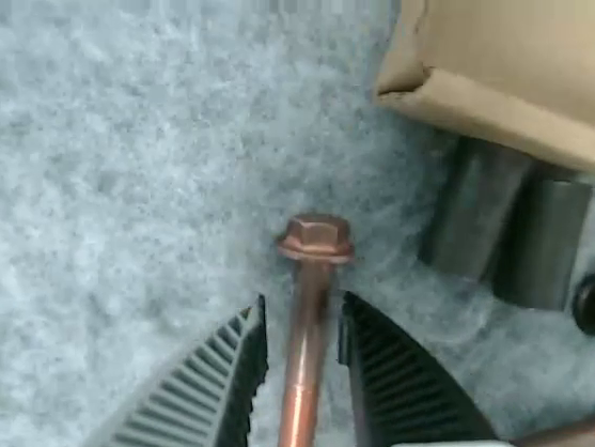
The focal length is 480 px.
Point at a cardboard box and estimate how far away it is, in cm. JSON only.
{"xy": [557, 79], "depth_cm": 13.5}
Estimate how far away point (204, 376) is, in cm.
10.1
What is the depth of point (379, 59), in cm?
13.2
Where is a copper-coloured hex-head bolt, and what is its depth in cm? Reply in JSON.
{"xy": [316, 241], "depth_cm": 12.9}
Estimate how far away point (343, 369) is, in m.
0.145
